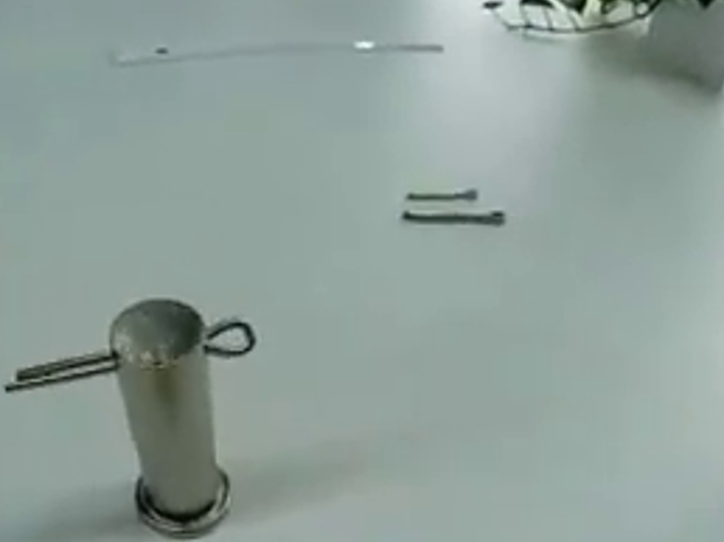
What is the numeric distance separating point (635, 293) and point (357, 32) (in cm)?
37.9

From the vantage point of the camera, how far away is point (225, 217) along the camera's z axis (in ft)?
0.85

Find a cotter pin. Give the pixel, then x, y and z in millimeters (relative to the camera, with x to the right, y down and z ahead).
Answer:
(99,363), at (-52, 18, 108)

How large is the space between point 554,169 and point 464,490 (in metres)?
0.24

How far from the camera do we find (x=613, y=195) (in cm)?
34.2

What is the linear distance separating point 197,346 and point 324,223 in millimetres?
160

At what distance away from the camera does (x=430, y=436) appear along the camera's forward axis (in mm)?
180

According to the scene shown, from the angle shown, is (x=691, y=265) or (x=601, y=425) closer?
(x=601, y=425)

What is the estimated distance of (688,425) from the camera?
20.0cm

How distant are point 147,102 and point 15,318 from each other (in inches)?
7.95

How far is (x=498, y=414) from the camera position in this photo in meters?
0.19

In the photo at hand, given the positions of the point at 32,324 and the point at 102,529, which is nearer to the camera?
the point at 102,529

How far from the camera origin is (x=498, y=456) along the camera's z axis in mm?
178

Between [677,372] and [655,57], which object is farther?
[655,57]

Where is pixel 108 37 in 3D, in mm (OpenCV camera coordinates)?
(-216, -208, 455)

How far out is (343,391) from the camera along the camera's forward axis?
190mm

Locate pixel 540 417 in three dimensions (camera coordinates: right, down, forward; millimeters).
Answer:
(62, 49, 194)

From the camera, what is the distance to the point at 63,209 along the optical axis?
0.25m
